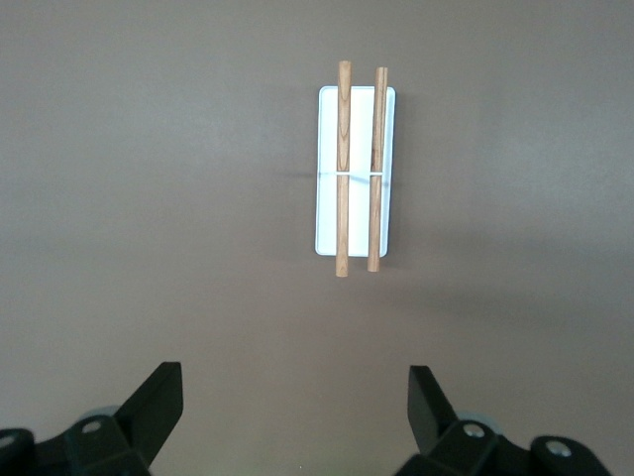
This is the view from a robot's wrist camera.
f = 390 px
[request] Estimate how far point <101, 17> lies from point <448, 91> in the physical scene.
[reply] 50.7cm
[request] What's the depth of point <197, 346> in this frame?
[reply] 62.1cm
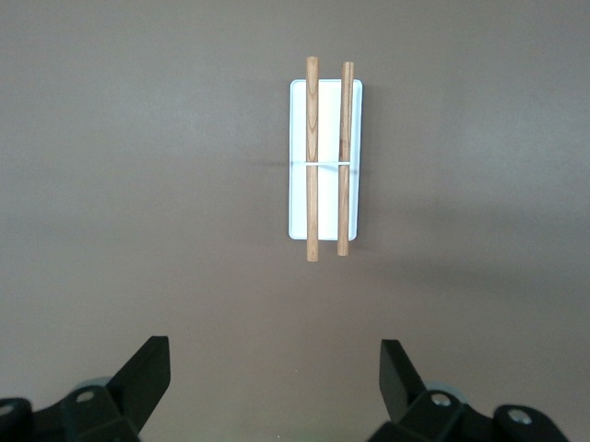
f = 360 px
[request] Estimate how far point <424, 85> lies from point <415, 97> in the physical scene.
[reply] 2.1cm
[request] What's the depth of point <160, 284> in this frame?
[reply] 60.5cm
